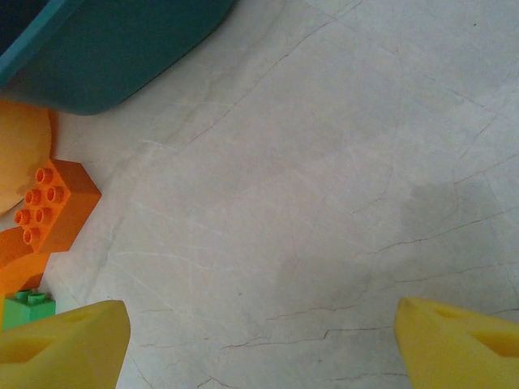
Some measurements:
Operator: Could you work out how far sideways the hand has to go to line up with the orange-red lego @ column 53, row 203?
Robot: left: 11.6 cm
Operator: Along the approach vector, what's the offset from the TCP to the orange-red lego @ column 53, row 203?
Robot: around 8.9 cm
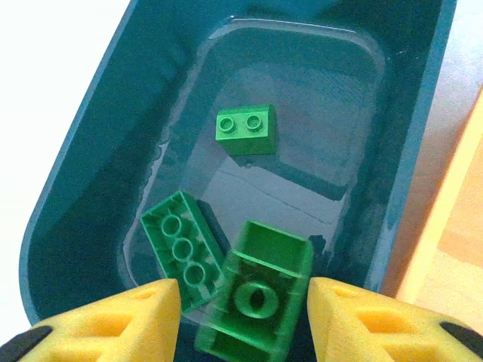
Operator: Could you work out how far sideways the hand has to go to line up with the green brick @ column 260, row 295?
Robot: right: 0.8 cm
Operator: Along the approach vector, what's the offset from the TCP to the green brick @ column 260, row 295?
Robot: around 2.7 cm
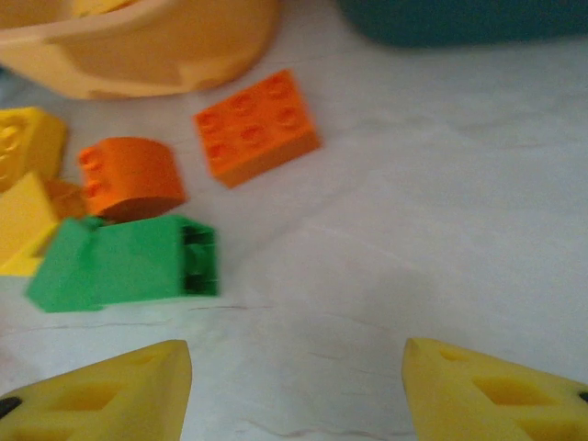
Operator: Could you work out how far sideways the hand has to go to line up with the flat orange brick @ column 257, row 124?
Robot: left: 1.5 cm
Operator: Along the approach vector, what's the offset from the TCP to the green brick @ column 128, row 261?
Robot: around 4.9 cm
